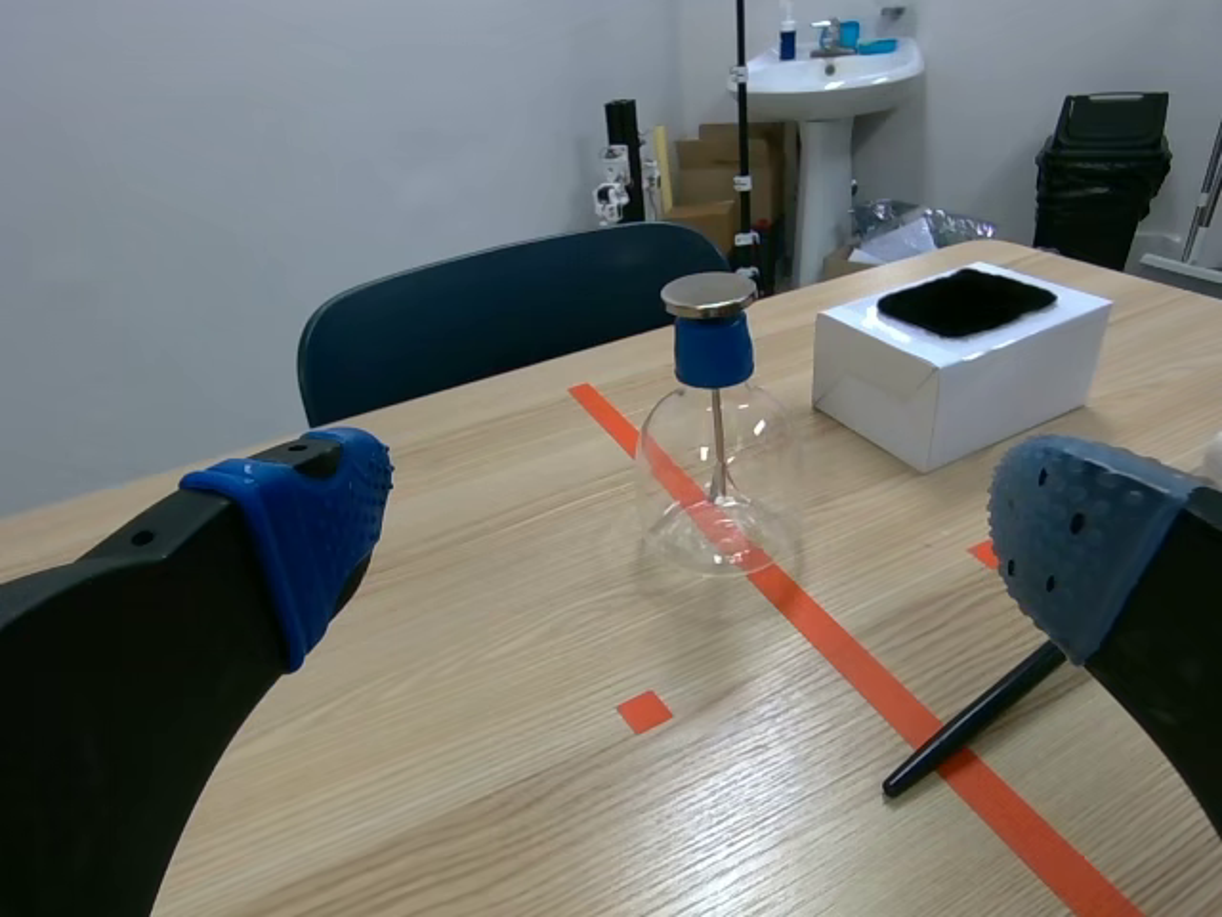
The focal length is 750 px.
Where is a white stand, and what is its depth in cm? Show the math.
Location: (825, 186)
Edges: (798, 201), (850, 203)
Apparent span = √((850 − 798)² + (203 − 201)²) = 52 px
Real span ≈ 16.4 cm
Depth = focal length × real span ÷ apparent span = 750 × 16.4 ÷ 52 = 236.5 cm
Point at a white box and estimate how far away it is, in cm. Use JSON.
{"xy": [927, 396], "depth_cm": 45.4}
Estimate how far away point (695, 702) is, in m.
0.348
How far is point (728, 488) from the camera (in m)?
0.387
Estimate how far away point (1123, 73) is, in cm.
205.6
